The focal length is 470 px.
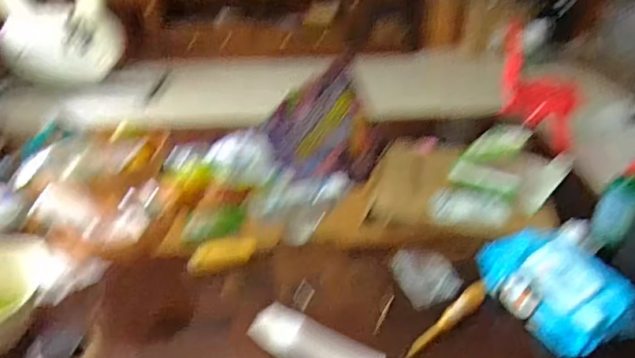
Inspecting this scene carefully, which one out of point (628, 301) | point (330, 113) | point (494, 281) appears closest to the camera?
point (628, 301)

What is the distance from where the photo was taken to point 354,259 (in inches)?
38.52

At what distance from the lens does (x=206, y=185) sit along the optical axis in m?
0.973

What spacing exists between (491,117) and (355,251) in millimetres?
1460

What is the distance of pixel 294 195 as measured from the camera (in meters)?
0.908

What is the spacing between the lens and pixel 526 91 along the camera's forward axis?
206.3cm

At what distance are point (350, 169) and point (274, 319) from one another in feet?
1.386

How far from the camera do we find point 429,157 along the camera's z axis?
3.638 ft

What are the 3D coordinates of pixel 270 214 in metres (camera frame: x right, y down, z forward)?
(-0.090, 0.069, 0.910)

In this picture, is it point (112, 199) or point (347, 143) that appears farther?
point (347, 143)

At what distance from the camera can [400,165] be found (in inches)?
42.43

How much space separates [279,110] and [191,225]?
28.9 centimetres

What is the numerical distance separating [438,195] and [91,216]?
0.644 metres

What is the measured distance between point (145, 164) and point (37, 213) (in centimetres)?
24.4

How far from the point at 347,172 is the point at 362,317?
0.305m

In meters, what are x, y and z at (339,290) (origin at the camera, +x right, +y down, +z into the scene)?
(0.047, 0.232, 0.985)

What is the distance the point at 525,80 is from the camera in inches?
80.56

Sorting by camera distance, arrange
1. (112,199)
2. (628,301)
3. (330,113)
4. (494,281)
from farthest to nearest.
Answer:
(330,113)
(112,199)
(494,281)
(628,301)

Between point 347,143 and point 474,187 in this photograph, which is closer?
point 474,187

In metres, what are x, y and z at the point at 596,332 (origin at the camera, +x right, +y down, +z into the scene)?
(0.375, 0.206, 0.636)

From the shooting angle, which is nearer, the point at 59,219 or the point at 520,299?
the point at 520,299

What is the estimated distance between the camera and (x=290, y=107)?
97.6cm

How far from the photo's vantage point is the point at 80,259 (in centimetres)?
80.6
